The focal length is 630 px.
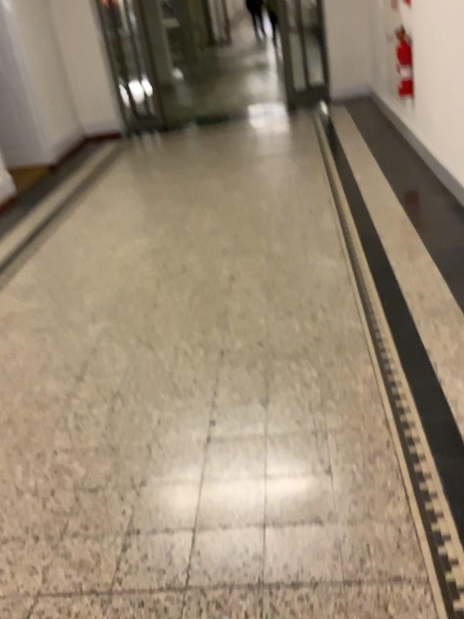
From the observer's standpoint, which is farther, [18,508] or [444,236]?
[444,236]

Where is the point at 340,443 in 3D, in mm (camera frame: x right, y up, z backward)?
(339, -417, -2010)

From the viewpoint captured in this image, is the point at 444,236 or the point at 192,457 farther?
the point at 444,236

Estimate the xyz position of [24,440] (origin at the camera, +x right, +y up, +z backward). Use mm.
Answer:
(-761, -478, -2318)

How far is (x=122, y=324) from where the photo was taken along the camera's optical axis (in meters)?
3.05

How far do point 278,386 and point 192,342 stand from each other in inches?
21.4

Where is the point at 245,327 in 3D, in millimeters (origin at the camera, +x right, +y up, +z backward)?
(62, -81, -2842)

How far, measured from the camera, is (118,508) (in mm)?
1902

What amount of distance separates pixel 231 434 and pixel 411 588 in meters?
0.77

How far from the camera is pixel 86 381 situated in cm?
262

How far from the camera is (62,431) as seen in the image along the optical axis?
232 cm

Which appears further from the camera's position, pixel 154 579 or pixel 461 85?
pixel 461 85

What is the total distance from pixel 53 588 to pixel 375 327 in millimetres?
1566

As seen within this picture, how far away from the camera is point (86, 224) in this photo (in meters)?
4.35

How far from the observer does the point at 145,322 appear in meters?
3.04

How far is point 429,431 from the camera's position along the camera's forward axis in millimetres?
2050

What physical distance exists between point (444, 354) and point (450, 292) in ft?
2.51

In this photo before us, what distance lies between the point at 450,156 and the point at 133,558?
3117 mm

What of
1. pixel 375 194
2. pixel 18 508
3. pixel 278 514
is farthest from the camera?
pixel 375 194

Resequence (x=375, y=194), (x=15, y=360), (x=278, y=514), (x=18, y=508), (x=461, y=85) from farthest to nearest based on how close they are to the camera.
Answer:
(x=375, y=194) → (x=461, y=85) → (x=15, y=360) → (x=18, y=508) → (x=278, y=514)

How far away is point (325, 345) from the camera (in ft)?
8.60

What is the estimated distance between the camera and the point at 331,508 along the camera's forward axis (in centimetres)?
179

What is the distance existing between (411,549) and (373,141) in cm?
387
